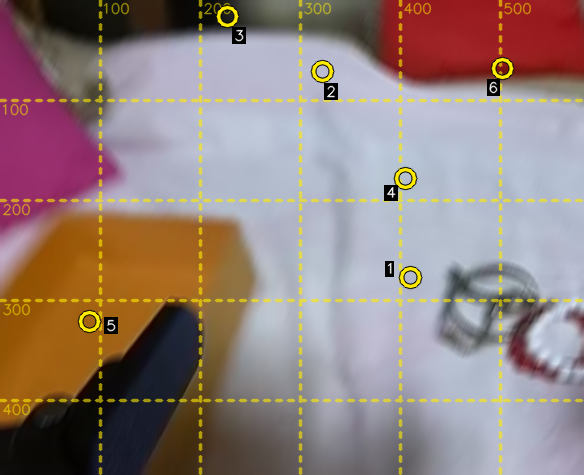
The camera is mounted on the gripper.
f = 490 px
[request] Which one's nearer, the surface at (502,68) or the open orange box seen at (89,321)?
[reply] the open orange box seen at (89,321)
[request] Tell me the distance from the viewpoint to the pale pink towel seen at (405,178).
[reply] around 444 millimetres
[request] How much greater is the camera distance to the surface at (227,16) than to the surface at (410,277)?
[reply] around 728 millimetres
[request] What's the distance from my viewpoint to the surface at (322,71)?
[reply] around 606 millimetres
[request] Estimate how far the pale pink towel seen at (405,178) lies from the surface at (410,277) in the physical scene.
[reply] around 132 millimetres
